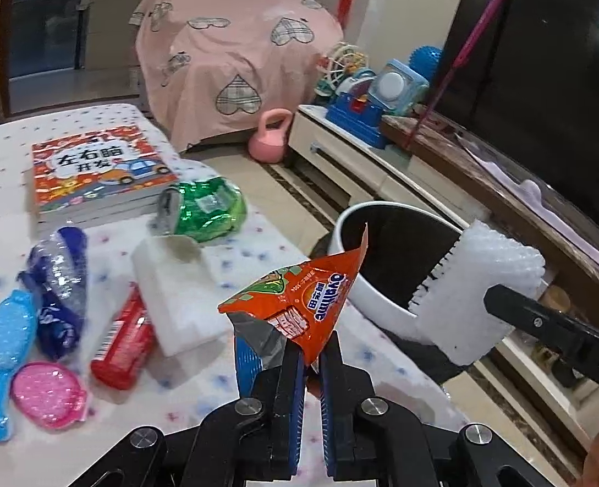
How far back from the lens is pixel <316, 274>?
Its depth is about 5.0 inches.
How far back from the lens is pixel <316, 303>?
Its depth is about 4.7 inches.
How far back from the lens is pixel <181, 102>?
Its depth is about 48.5 inches.
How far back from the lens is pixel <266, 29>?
Its depth is about 52.5 inches.
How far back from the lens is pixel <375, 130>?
Its depth is about 45.9 inches.
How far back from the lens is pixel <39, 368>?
Its depth is about 6.5 inches.
